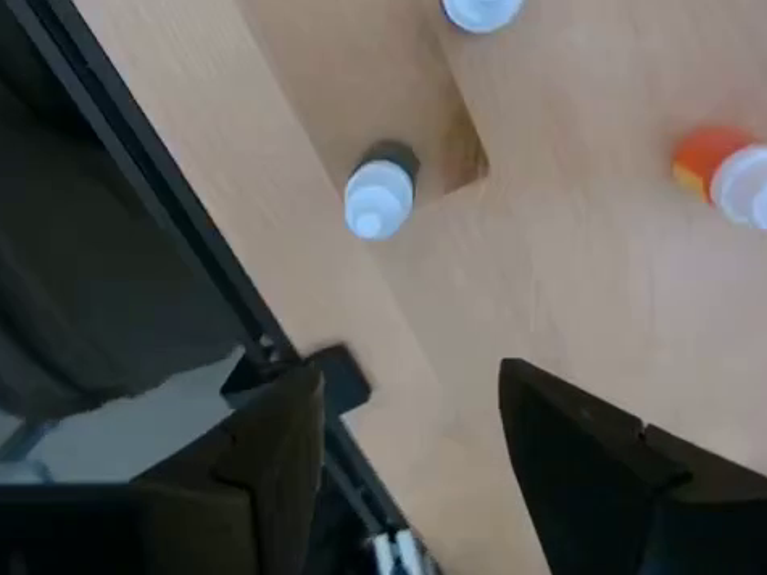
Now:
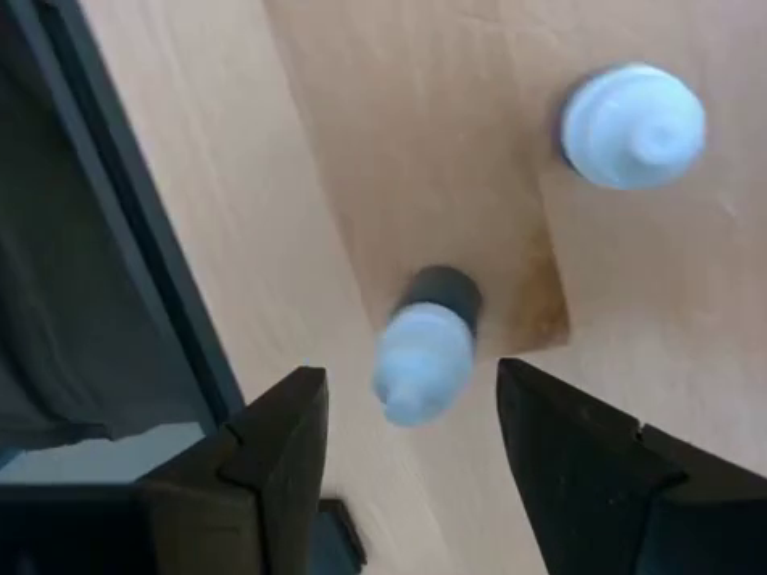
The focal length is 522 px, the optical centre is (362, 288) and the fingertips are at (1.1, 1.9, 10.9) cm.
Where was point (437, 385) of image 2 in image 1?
[391, 212]
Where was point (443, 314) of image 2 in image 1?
[389, 166]
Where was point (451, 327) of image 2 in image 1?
[396, 174]
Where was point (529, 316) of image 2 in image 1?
[456, 160]
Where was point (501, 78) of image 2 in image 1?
out of view
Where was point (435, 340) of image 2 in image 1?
[386, 183]
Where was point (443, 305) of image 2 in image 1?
[388, 160]
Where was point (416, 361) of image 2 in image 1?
[373, 196]
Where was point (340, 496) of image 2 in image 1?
[343, 343]
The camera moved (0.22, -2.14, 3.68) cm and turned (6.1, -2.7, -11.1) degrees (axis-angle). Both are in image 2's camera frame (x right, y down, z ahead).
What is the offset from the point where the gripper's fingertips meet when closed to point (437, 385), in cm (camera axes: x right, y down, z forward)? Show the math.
Match in image 1: (391, 212)
Lens distortion: small
Without the rotation = (391, 212) rotated by (-6.1, 2.7, 11.1) degrees = (424, 277)
Shift in y = 277 − 385 = -108 px
Pixels from centre = 277 − 288 = -11 px
Depth = (focal length × move down − pixels from centre × move ahead) / shift = (522 × (-2.14) − (-11) × 3.68) / (-108) = (-1117.08 − (-40.48)) / (-108) = -1076.6 / (-108) = 10.0 cm
Right of the camera = (x − centre x) × depth / focal length = (437 − 362) × 10.0 / 522 = 1.4 cm
Down from the camera = (y − centre y) × depth / focal length = (385 − 288) × 10.0 / 522 = 1.9 cm
Offset = (right, down, depth) − fingertips = (1.4, 1.9, 10.0) − (1.1, 1.9, 10.9) = (0.3, 0.0, -0.9) cm
Between the fingers? yes
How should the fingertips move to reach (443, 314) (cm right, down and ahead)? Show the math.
Match in image 1: (389, 166)
Lens distortion: small
Without the rotation = (389, 166) rotated by (-6.1, 2.7, 11.1) degrees = (430, 232)
Shift in y = 232 − 314 = -82 px
Pixels from centre = 232 − 288 = -56 px
Depth = (focal length × move down − pixels from centre × move ahead) / shift = (522 × (-2.14) − (-56) × 3.68) / (-82) = (-1117.08 − (-206.08)) / (-82) = -911 / (-82) = 11.1 cm
Right of the camera = (x − centre x) × depth / focal length = (443 − 362) × 11.1 / 522 = 1.7 cm
Down from the camera = (y − centre y) × depth / focal length = (314 − 288) × 11.1 / 522 = 0.6 cm
Offset = (right, down, depth) − fingertips = (1.7, 0.6, 11.1) − (1.1, 1.9, 10.9) = (0.6, -1.3, 0.2) cm
Between the fingers? maybe
